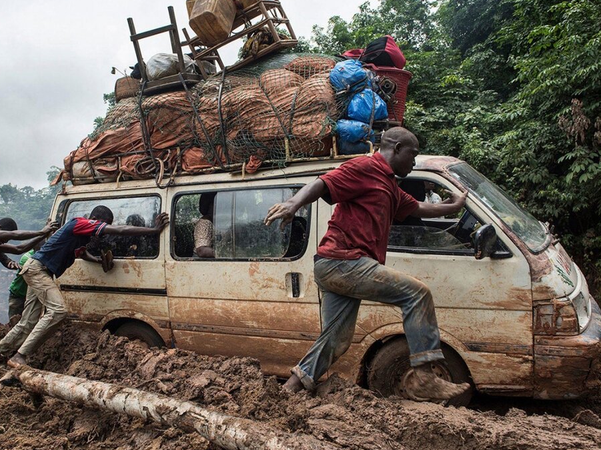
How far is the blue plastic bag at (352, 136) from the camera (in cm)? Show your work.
Endpoints: (336, 136), (373, 136)
Real size ≈ 30.8 cm
Size in the image = 373 - 336 = 37 px
Focal length ≈ 480 px
Depth = focal length × real size / size in the image = 480 × 30.8 / 37 = 399.6 cm
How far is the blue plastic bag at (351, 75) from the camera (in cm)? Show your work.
Endpoints: (329, 75), (374, 75)
Real size ≈ 38.7 cm
Size in the image = 374 - 329 = 45 px
Depth = focal length × real size / size in the image = 480 × 38.7 / 45 = 412.8 cm
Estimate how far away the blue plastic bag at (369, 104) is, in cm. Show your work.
Endpoints: (345, 112), (388, 112)
Real size ≈ 35.5 cm
Size in the image = 388 - 345 = 43 px
Depth = focal length × real size / size in the image = 480 × 35.5 / 43 = 396.3 cm
